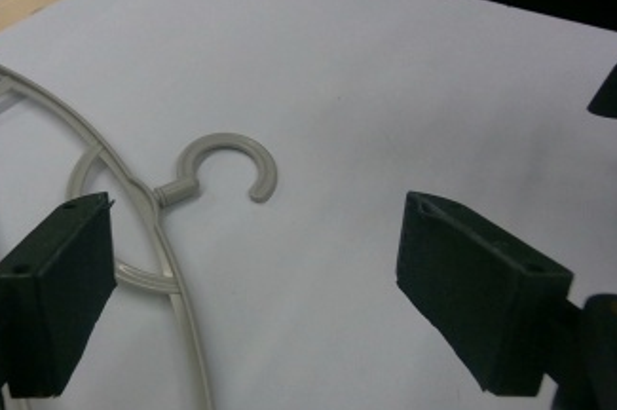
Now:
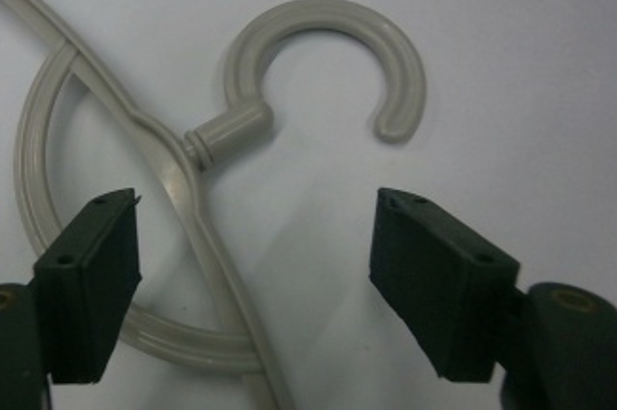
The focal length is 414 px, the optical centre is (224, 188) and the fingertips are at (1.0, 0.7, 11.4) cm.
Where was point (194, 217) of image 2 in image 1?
[155, 226]
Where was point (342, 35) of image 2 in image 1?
[238, 151]
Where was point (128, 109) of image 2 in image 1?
[126, 174]
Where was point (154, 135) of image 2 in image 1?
[139, 188]
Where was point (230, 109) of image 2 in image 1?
[178, 179]
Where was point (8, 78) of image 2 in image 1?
[62, 158]
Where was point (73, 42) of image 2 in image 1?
[101, 142]
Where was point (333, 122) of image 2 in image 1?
[229, 190]
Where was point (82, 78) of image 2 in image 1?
[104, 159]
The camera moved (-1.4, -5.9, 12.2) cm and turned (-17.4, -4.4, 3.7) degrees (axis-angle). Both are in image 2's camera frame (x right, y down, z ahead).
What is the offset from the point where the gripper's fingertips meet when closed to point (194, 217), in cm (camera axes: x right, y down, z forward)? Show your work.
Same point in image 1: (155, 226)
Lens distortion: small
Corrected for the turn = (155, 226) rotated by (17.4, 4.4, -3.7) degrees = (185, 103)
Disparity in y = 103 − 217 = -114 px
Pixels from centre = 103 − 188 = -85 px
Depth = (focal length × move down − pixels from centre × move ahead) ÷ disparity = (414 × (-5.9) − (-85) × 12.2) ÷ (-114) = (-2442.6 − (-1037)) ÷ (-114) = -1405.6 ÷ (-114) = 12.3 cm
Right of the camera = (x − centre x) × depth ÷ focal length = (194 − 224) × 12.3 ÷ 414 = -0.9 cm
Down from the camera = (y − centre y) × depth ÷ focal length = (217 − 188) × 12.3 ÷ 414 = 0.9 cm
From the fingertips = (right, down, depth) − fingertips = (-0.9, 0.9, 12.3) − (1.0, 0.7, 11.4) = (-1.9, 0.2, 0.9) cm
If I closed now, would that point be between the fingertips? maybe
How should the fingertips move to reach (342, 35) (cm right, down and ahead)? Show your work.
Same point in image 1: (238, 151)
Lens distortion: small
Corrected for the turn = (238, 151) rotated by (17.4, 4.4, -3.7) degrees = (266, 14)
Disparity in x = 266 − 342 = -76 px
Pixels from centre = 266 − 224 = 42 px
Depth = (focal length × move right − pixels from centre × move ahead) ÷ disparity = (414 × (-1.4) − 42 × 12.2) ÷ (-76) = (-579.6 − 512.4) ÷ (-76) = -1092 ÷ (-76) = 14.4 cm
Right of the camera = (x − centre x) × depth ÷ focal length = (342 − 224) × 14.4 ÷ 414 = 4.1 cm
Down from the camera = (y − centre y) × depth ÷ focal length = (35 − 188) × 14.4 ÷ 414 = -5.3 cm
From the fingertips = (right, down, depth) − fingertips = (4.1, -5.3, 14.4) − (1.0, 0.7, 11.4) = (3.1, -6.0, 3.0) cm
If I closed now, would that point be between the fingertips? no
